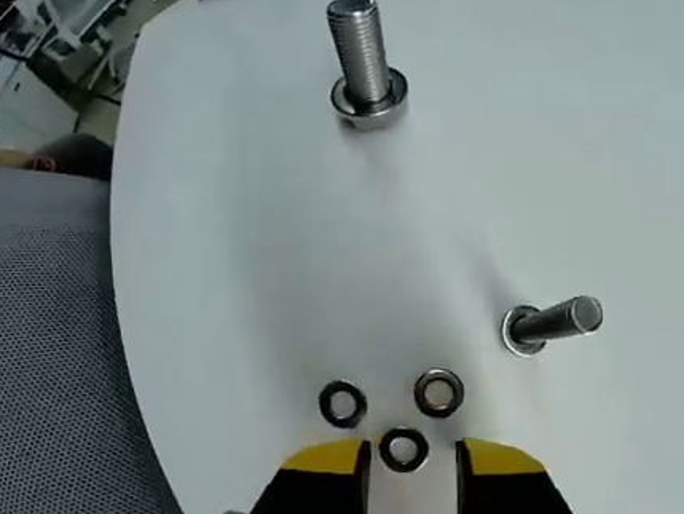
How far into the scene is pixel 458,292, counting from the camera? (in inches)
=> 5.0 inches
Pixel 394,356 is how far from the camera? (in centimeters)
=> 12.6 centimeters
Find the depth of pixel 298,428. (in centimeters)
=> 12.6 centimeters
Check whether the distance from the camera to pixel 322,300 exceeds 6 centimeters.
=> yes
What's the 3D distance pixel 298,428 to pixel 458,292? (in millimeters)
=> 87 millimeters
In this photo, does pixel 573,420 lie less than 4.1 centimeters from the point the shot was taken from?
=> no
